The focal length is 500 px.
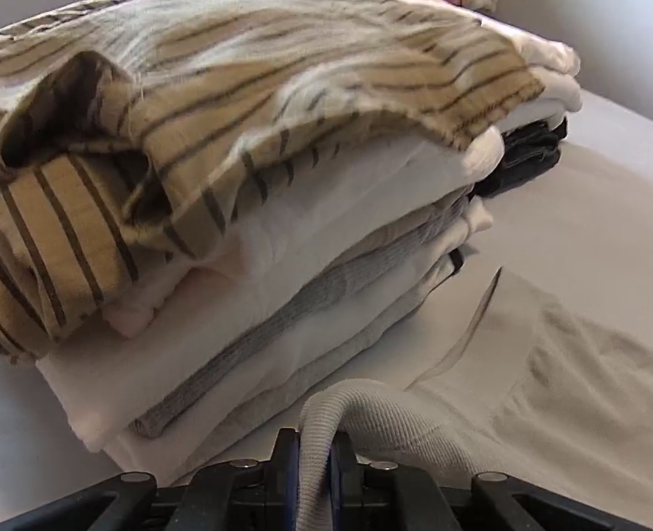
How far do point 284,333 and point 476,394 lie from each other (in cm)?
12.0

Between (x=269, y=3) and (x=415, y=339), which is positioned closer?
(x=269, y=3)

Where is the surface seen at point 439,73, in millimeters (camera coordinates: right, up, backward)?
(52, 89, -214)

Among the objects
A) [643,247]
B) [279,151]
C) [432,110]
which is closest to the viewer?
[279,151]

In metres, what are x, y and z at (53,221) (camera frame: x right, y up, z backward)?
(-0.075, 0.014, -0.124)

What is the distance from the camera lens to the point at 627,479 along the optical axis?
219 mm

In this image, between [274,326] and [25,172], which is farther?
[274,326]

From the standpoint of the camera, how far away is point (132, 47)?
0.188 metres

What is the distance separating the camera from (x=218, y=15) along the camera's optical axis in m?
0.210

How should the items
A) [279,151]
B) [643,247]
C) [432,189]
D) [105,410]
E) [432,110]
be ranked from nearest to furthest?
[279,151], [105,410], [432,110], [432,189], [643,247]

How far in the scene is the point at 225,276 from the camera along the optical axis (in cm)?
17.4

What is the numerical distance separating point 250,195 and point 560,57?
496mm

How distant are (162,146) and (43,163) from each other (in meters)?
0.049

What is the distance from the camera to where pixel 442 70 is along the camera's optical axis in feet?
0.709

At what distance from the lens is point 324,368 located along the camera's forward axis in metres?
0.261

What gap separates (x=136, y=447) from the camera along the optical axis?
178 millimetres

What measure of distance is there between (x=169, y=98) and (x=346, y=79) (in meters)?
0.065

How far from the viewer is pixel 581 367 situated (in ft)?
0.946

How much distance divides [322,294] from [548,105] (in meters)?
0.397

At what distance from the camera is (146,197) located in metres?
0.130

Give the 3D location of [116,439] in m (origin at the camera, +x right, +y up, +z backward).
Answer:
(-0.085, -0.068, -0.179)

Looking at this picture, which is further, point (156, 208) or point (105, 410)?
point (105, 410)

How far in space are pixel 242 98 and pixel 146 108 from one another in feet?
0.143
